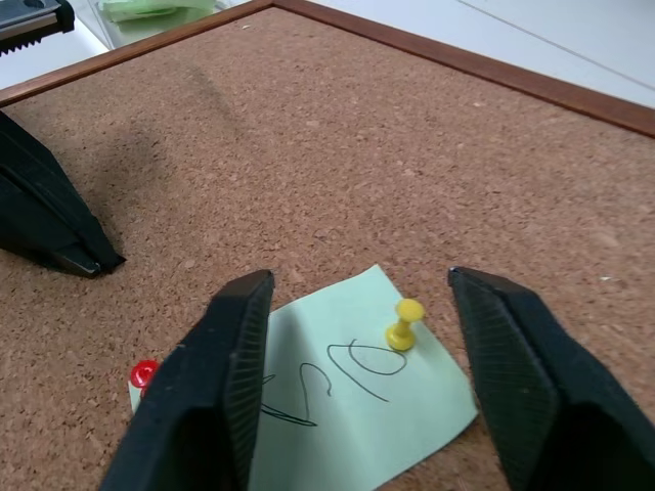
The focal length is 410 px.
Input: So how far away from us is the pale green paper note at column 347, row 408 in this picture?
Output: It's roughly 10 centimetres from the lens.
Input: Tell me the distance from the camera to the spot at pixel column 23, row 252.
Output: 13 centimetres or so.
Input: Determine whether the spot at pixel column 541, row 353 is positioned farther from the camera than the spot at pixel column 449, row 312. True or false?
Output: false
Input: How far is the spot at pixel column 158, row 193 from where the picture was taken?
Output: The spot at pixel column 158, row 193 sits about 16 centimetres away.
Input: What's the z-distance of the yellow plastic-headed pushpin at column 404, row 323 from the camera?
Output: The yellow plastic-headed pushpin at column 404, row 323 sits about 10 centimetres away.
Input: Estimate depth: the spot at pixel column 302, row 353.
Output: It's roughly 11 centimetres from the lens.
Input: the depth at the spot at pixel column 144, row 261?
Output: Its depth is about 13 centimetres.
